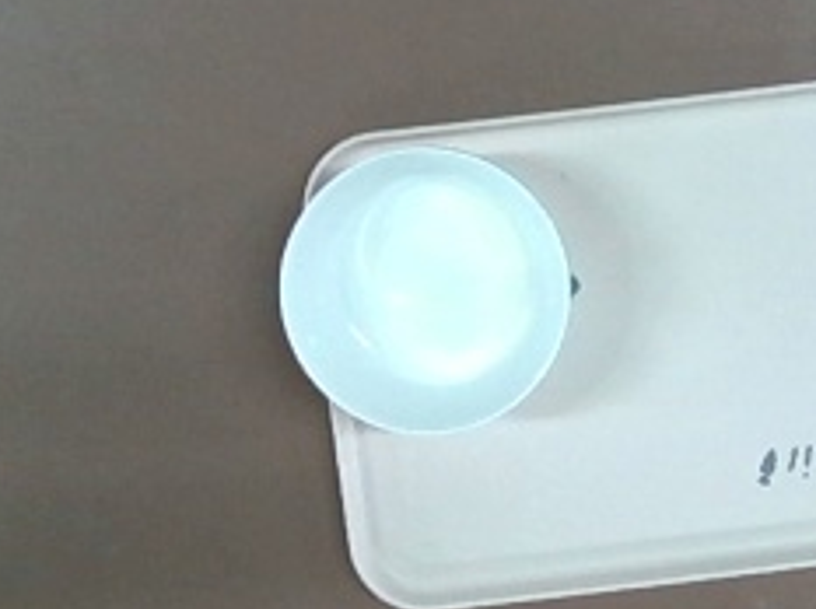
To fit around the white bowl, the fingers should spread 5 inches.
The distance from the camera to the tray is 24 inches.
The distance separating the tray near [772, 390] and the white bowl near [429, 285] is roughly 6 inches.
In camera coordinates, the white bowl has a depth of 23 inches.
